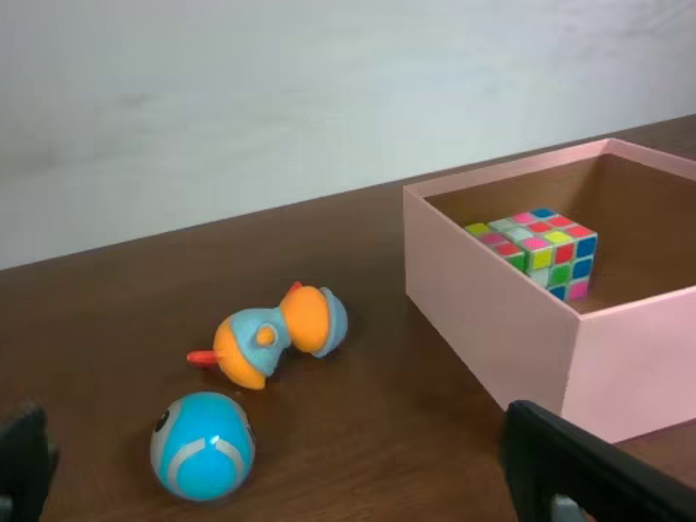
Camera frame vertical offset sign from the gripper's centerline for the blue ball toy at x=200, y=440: Down.
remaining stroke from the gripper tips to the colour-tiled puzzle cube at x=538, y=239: 26 cm.
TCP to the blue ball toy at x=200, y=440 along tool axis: 11 cm.
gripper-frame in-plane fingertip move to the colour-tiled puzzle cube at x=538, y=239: Right by 20 cm; down by 7 cm.
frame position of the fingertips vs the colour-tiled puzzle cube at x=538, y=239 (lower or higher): Lower.
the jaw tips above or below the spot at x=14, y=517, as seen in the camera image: Above.
